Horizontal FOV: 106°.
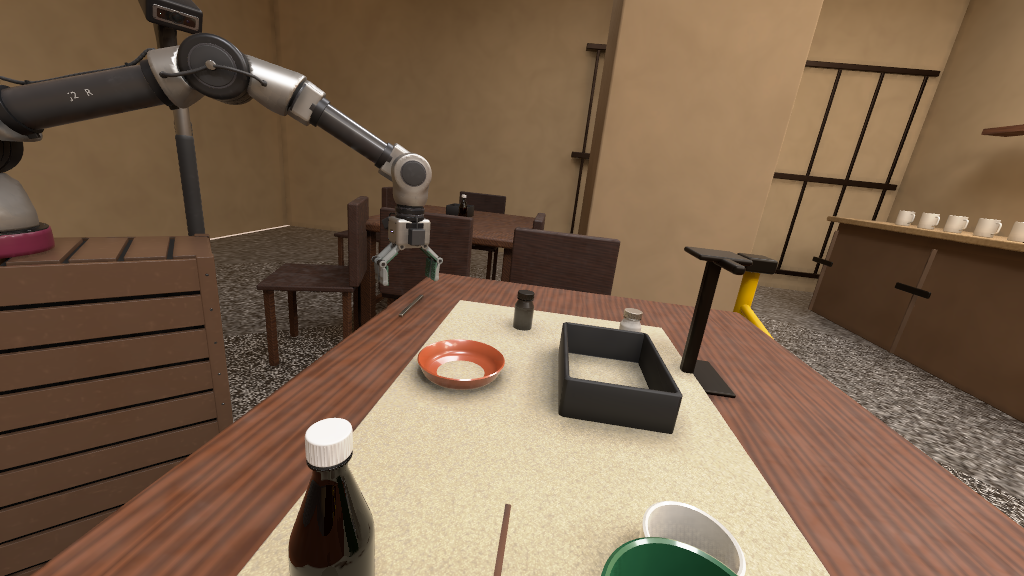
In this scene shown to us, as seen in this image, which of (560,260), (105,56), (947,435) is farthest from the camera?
(105,56)

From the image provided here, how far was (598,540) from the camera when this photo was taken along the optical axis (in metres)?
0.36

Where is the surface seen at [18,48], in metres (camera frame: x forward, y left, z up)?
(2.723, 3.480, 1.689)

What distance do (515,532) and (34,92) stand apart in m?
1.00

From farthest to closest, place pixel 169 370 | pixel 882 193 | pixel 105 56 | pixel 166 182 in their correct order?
pixel 882 193 > pixel 166 182 > pixel 105 56 > pixel 169 370

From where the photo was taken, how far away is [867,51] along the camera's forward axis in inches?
168.25

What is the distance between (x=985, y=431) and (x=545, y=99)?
470.8 centimetres

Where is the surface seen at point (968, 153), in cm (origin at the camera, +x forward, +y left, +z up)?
(386.4, -456.8, 134.6)

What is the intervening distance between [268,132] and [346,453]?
6192mm

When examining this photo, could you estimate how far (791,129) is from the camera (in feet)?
14.97

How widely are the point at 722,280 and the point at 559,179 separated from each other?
310.4cm

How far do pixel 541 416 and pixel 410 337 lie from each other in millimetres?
337

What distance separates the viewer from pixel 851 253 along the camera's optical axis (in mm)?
3701

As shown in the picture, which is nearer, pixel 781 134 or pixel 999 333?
pixel 781 134

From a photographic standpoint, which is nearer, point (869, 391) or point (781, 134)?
point (781, 134)

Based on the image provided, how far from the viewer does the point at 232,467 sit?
0.41 meters

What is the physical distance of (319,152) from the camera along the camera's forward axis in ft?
17.61

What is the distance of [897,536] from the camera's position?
415 mm

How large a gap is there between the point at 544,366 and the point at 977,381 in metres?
3.52

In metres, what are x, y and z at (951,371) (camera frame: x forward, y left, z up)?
(2.677, -3.047, -0.579)

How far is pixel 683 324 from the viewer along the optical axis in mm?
1000

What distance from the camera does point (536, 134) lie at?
16.318 ft

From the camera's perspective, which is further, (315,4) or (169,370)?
(315,4)
